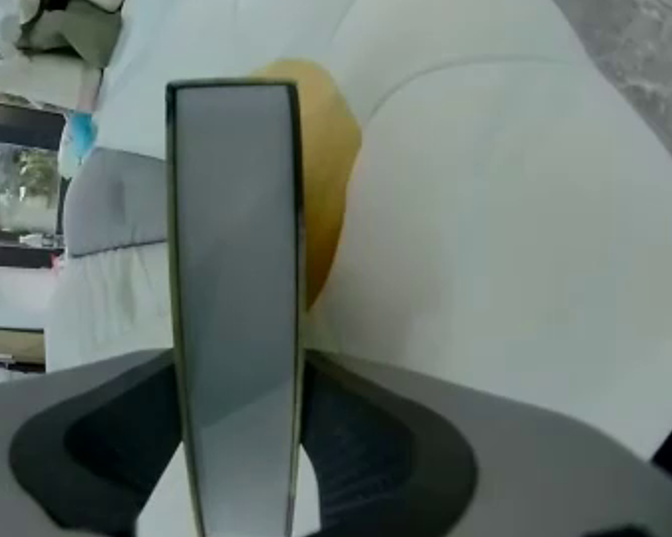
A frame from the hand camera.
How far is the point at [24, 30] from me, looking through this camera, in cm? 23.2
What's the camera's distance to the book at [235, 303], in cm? 8.5
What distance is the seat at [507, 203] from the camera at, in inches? 5.3
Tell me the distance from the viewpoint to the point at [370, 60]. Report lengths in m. 0.211
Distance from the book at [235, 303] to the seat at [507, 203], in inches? 4.9
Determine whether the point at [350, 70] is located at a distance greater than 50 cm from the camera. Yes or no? No.
